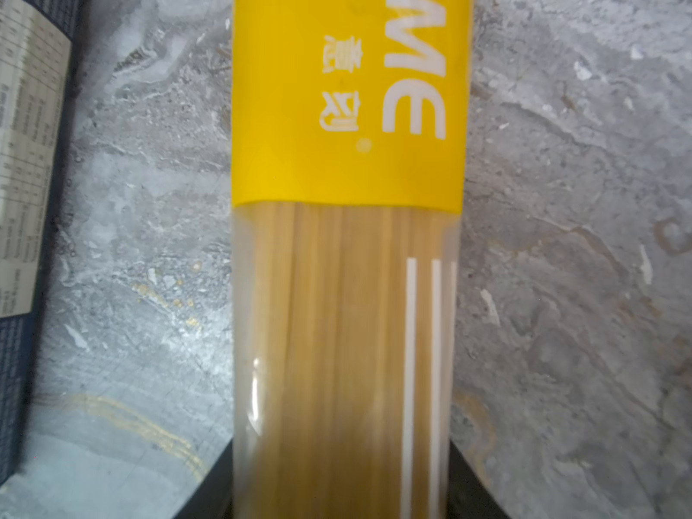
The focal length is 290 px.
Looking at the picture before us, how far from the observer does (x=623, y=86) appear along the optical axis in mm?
109

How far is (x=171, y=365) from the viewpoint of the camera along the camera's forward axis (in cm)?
10.8

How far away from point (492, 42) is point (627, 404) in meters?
0.130

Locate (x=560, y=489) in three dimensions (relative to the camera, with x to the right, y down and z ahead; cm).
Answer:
(7.4, 7.4, 10.5)

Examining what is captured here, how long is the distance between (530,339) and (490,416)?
0.097ft

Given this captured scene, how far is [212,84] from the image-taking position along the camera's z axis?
11.0 centimetres

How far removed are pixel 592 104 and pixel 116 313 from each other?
193 millimetres

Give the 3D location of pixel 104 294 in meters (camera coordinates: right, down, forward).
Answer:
(-0.095, 0.013, 0.109)

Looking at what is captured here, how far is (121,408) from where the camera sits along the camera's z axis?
108mm

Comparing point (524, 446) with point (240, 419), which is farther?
point (524, 446)

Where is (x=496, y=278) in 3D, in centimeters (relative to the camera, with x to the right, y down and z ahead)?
(5.4, 0.6, 10.7)

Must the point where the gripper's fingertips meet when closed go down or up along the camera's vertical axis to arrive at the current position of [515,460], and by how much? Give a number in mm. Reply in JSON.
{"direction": "down", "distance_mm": 17}

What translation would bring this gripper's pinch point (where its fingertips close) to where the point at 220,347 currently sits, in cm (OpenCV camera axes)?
(-4.2, -1.8, 1.3)

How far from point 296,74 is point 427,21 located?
3.5cm

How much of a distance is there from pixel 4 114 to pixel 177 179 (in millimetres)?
52

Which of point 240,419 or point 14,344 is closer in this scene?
point 240,419

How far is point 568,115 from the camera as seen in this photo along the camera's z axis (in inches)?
4.27

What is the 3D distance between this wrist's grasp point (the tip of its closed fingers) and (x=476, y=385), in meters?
0.054

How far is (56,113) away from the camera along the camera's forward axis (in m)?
0.102

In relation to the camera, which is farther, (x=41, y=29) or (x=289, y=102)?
(x=41, y=29)

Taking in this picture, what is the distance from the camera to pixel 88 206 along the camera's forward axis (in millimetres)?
110

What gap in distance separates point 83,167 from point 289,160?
10.2cm

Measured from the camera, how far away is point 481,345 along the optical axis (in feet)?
0.351

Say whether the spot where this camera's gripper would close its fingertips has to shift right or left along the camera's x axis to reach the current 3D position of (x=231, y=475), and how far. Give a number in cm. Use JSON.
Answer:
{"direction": "left", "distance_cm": 2.0}

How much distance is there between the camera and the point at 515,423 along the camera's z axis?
4.18 inches
